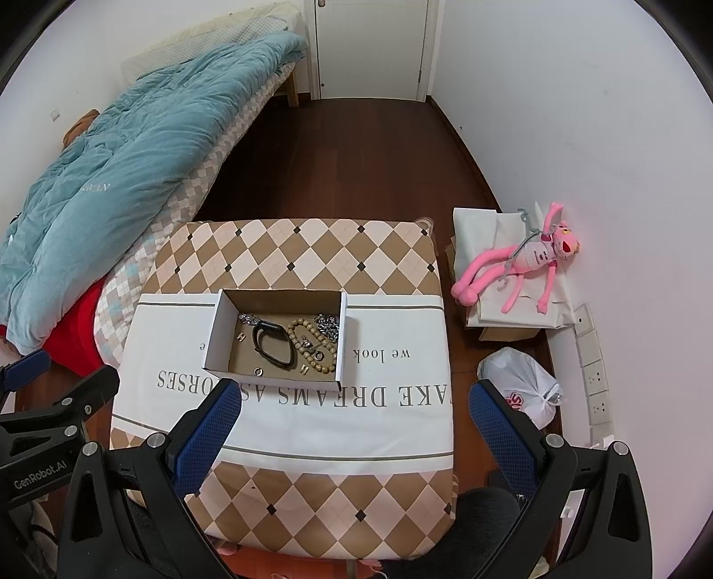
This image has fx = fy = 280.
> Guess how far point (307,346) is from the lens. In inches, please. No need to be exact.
15 in
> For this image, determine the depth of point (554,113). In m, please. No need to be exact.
0.54 m
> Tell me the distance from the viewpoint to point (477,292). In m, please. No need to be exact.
0.69 m
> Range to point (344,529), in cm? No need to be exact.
27 cm
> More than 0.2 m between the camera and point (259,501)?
Yes
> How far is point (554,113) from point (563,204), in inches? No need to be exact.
13 in
